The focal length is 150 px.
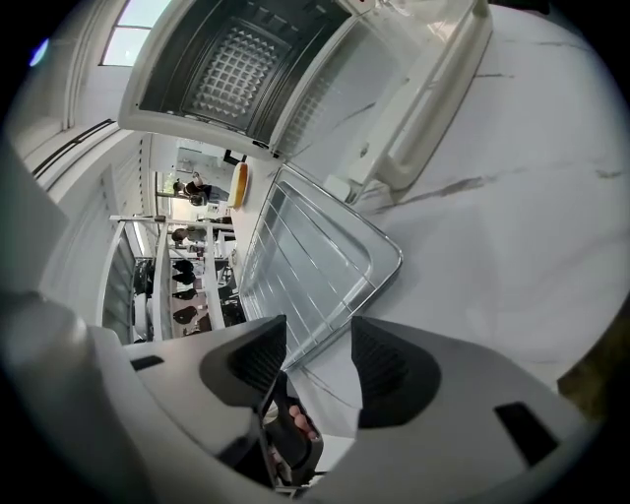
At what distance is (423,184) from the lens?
0.318ft

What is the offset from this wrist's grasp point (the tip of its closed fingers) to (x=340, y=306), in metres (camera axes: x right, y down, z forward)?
(0.029, 0.010, 0.044)

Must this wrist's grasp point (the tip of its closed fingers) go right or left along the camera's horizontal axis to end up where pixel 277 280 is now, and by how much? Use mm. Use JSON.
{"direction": "left", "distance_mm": 64}

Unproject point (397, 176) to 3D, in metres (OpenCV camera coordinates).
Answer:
(0.053, -0.048, 0.089)

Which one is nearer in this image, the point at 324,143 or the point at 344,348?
the point at 344,348

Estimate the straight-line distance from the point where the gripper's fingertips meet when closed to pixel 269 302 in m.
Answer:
0.189

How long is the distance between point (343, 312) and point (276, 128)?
0.971 feet

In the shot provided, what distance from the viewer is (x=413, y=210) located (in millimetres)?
103

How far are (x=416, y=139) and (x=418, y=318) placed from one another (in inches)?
5.26

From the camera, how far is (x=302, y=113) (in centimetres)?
20.3

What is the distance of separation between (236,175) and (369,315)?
471 millimetres

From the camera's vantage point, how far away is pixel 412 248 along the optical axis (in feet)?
0.340

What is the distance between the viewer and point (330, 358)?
15.7cm

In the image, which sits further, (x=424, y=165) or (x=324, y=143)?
(x=324, y=143)

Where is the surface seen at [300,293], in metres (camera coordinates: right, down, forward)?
(-0.025, 0.064, 0.198)

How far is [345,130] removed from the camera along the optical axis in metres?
0.150

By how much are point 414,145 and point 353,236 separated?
0.305 feet

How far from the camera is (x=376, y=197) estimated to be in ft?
0.413

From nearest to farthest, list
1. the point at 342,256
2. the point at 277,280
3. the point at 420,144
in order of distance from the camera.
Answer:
the point at 420,144 < the point at 342,256 < the point at 277,280

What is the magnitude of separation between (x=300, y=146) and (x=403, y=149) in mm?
179

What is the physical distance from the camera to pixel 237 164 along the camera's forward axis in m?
0.391

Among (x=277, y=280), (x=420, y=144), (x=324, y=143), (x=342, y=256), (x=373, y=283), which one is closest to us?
(x=420, y=144)

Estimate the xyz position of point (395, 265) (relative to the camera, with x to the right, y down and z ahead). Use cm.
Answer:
(6.2, 1.5, 11.3)

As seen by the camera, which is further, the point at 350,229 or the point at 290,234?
the point at 290,234

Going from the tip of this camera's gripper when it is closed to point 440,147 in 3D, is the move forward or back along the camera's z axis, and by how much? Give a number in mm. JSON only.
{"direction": "back", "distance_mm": 22}

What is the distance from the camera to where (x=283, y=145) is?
23.1 cm

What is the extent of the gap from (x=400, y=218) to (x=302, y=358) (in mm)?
219
